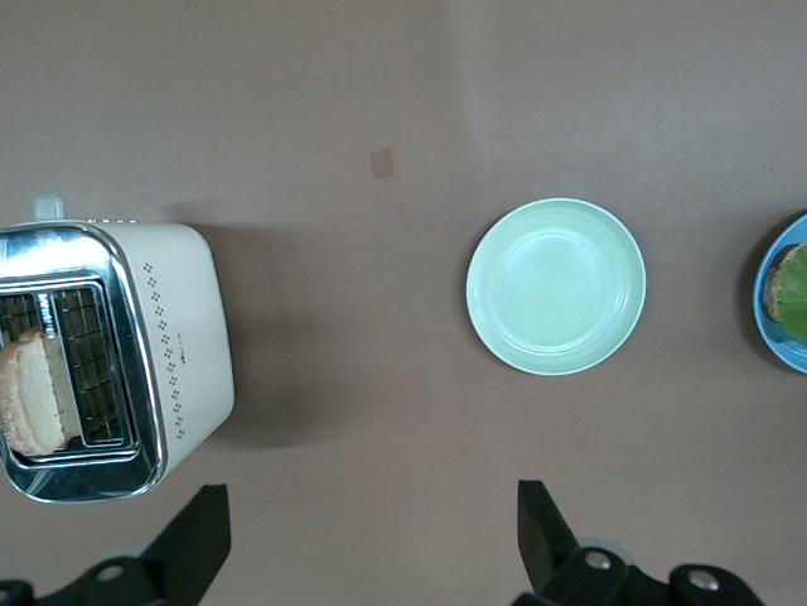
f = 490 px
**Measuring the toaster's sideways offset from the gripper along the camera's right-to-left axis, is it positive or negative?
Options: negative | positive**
positive

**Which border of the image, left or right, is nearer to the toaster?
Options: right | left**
left

